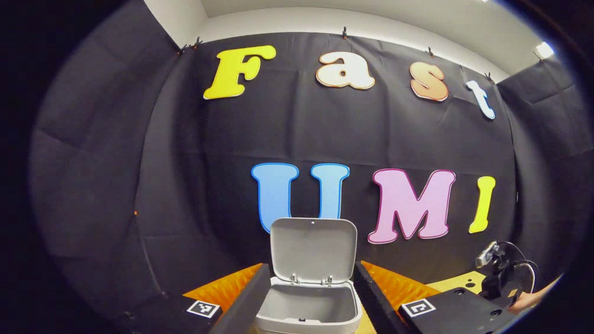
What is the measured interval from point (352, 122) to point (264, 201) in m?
0.445

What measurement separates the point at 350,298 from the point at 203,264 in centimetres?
60.8

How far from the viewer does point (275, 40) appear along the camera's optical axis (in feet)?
2.327

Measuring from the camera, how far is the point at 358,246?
613 mm

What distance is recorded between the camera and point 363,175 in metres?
0.621

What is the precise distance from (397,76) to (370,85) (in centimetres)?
15.5

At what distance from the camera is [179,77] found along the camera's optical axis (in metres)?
0.673

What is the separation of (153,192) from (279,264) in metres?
0.567

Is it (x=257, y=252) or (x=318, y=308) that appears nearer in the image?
(x=318, y=308)

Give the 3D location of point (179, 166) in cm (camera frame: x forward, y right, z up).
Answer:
(64.4, -46.1, 1.0)

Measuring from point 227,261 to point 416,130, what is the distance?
94.9 centimetres

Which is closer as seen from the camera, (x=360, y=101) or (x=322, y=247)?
(x=322, y=247)

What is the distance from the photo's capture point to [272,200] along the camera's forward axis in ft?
2.075

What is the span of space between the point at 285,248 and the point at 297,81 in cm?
65.4

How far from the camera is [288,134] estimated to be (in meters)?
0.655

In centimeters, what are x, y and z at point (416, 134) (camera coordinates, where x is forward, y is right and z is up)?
(60.9, 44.7, 14.6)

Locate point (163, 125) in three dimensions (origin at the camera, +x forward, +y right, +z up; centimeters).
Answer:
(62.4, -54.7, 20.0)

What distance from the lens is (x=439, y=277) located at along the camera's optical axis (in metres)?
0.547

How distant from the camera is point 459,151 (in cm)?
57.0

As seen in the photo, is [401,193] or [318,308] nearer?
[318,308]

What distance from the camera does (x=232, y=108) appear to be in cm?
67.4
